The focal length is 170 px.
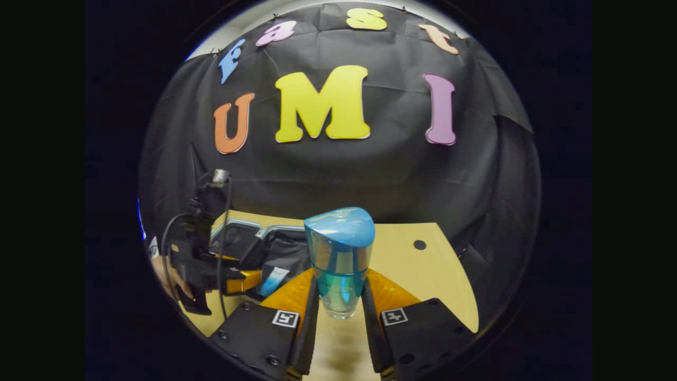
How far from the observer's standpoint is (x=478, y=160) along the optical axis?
1.865 ft

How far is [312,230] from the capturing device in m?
0.09

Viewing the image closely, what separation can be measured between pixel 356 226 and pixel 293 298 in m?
0.07

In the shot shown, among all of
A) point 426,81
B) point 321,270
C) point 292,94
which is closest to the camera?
point 321,270

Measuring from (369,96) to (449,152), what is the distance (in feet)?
1.32

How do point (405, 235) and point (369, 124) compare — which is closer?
point (369, 124)

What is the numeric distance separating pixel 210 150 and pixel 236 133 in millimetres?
269

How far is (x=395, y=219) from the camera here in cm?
71.5

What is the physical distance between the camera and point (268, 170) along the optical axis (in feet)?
2.31

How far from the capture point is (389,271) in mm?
444

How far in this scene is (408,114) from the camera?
48.8cm

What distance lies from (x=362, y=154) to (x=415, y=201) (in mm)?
324

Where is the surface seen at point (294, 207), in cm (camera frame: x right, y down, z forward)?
(-20.9, 7.3, 74.4)

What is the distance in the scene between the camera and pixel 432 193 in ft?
2.11

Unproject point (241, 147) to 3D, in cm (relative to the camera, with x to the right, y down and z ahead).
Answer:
(-50.0, -26.5, 70.8)

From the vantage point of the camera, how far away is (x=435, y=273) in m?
0.41

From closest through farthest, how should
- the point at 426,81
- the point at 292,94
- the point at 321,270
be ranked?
the point at 321,270 < the point at 426,81 < the point at 292,94

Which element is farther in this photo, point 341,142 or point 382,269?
point 341,142

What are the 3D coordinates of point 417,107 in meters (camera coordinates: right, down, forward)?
(0.271, -0.345, 0.472)

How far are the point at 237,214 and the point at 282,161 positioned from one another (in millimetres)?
396

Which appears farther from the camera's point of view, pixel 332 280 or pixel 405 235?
pixel 405 235

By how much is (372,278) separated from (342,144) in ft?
1.78

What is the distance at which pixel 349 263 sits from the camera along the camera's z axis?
8.7 cm
